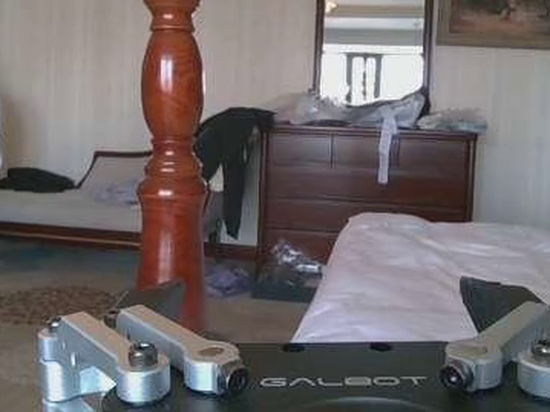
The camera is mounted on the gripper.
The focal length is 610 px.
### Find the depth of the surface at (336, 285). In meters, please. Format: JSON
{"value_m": 1.113}

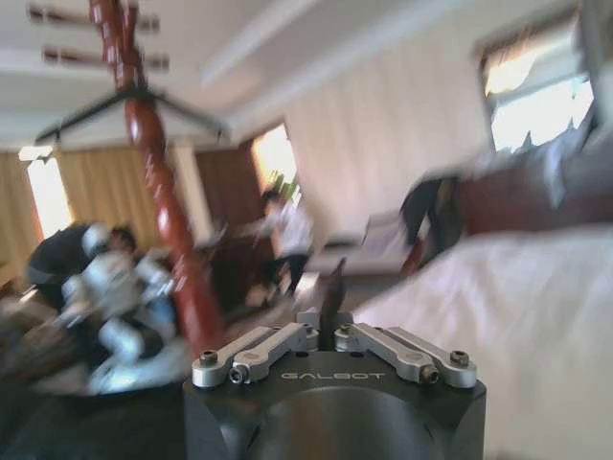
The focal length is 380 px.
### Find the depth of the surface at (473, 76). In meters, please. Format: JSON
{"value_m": 3.141}

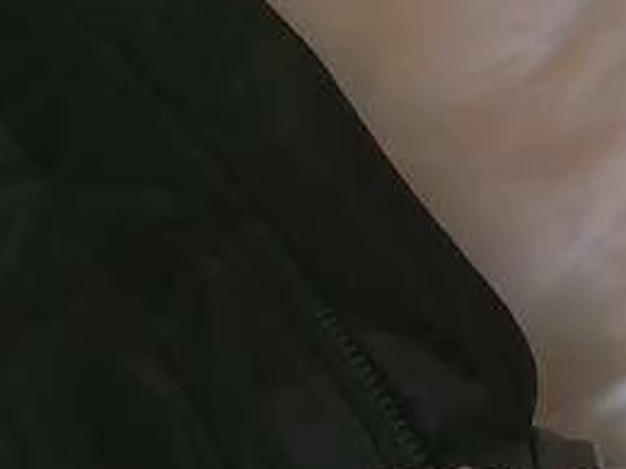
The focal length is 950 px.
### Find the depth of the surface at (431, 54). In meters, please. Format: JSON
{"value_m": 0.346}

